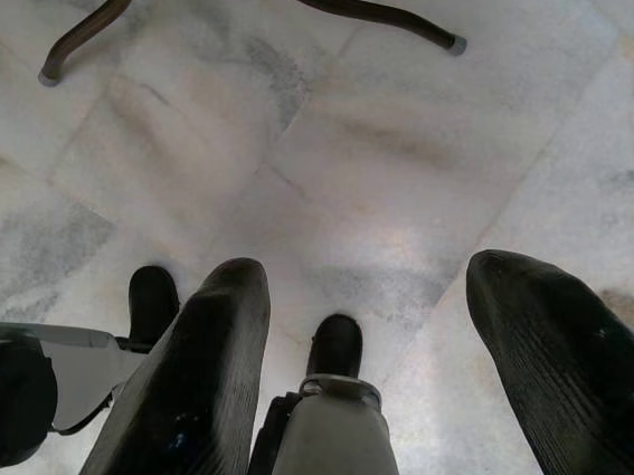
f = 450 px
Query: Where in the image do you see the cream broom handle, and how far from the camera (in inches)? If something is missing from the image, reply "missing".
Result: missing
Query: From the spot at (186,173), how far is the spot at (41,298)? No need to be exact.
Result: 11 inches.
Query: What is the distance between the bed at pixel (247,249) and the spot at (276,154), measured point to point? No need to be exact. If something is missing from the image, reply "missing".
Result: missing
Query: Camera distance of the tiled floor at pixel (333,154)? No need to be exact. If something is missing from the image, reply "missing".
Result: 26 inches.
Query: How far is the spot at (37,345) from me, looking through this camera? No need to be exact.
Result: 14 inches.
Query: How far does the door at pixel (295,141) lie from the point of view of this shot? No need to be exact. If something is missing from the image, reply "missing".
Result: missing
